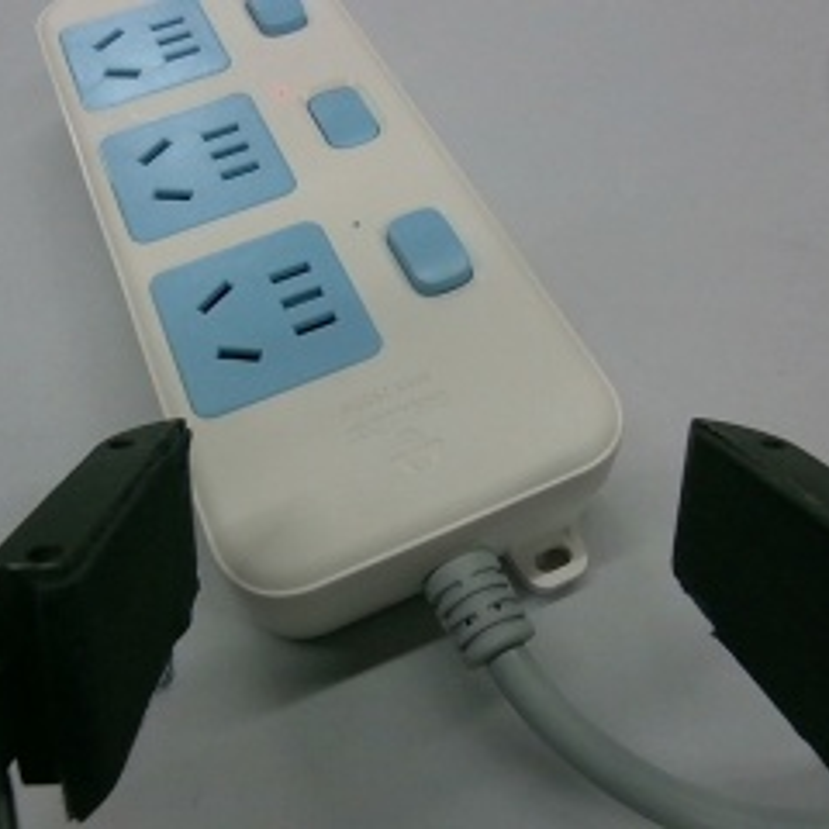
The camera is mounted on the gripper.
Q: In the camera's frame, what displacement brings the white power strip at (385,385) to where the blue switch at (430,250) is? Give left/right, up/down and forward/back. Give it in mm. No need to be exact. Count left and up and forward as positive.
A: [-8, +25, +11]
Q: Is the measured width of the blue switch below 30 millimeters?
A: yep
